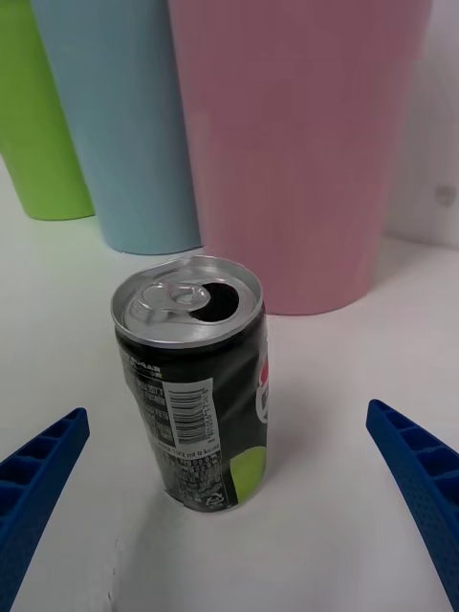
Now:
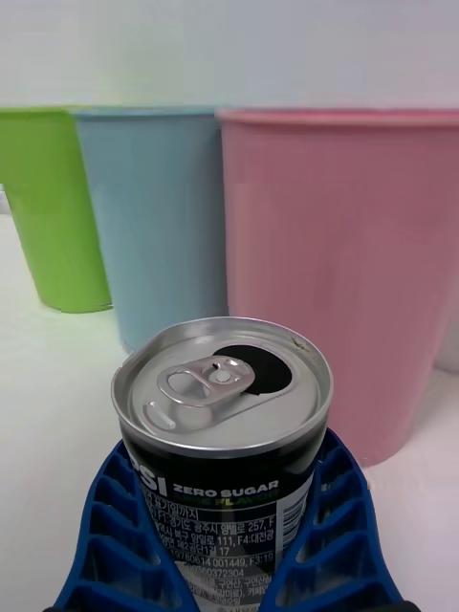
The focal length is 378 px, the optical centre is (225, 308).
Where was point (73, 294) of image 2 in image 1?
[55, 203]
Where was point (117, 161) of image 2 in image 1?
[70, 28]
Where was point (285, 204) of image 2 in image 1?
[217, 21]
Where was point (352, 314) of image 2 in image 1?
[292, 136]
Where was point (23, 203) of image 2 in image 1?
out of view
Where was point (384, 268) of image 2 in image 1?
[316, 79]
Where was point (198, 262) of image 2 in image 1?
[162, 136]
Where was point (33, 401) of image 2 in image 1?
[22, 288]
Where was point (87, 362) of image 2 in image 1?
[72, 258]
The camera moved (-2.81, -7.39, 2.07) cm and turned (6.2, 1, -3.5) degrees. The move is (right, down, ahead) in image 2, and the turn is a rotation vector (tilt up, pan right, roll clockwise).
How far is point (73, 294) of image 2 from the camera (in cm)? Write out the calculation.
Same point in image 1: (55, 203)
Lens distortion: small
Corrected for the turn = (55, 203) rotated by (-6.2, -1, 3.5) degrees = (57, 235)
Disparity in y = 235 - 294 = -59 px
Pixels from centre = 235 - 308 = -73 px
Depth = (focal length * move down - pixels from centre * move ahead) / disparity = (378 * (-7.39) - (-73) * 2.07) / (-59) = (-2793.42 - (-151.11)) / (-59) = -2642.31 / (-59) = 44.8 cm
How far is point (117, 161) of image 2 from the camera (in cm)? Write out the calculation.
Same point in image 1: (70, 28)
Lens distortion: too large to triangulate
Estimated depth ≈ 26.7 cm
